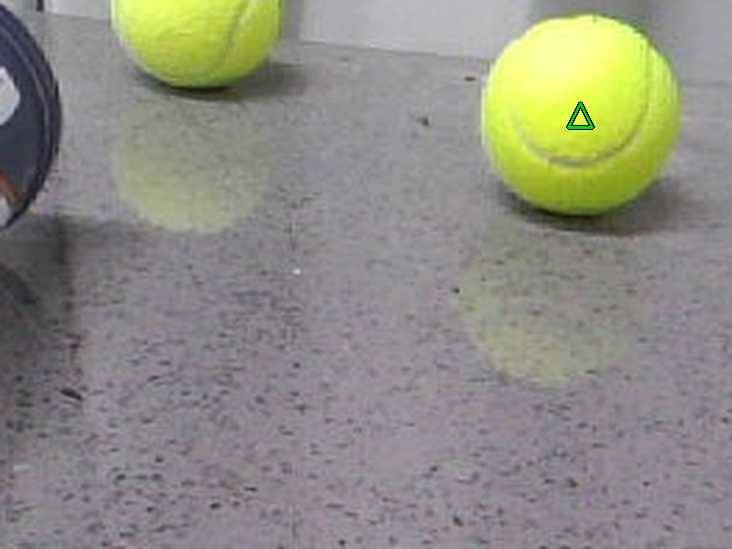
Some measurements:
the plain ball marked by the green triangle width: 6.4 cm
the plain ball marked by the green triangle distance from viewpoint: 43.5 cm
